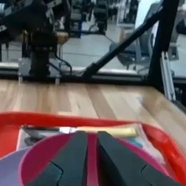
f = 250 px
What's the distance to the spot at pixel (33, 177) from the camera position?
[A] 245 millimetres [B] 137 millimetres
[A]
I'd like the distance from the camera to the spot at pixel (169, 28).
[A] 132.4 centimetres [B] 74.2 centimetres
[B]
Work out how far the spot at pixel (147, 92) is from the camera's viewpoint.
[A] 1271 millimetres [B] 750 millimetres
[B]
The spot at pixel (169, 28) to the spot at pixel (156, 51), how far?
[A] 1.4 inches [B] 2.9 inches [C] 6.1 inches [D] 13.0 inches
[B]
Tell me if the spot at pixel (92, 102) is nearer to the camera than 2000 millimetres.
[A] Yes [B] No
[A]
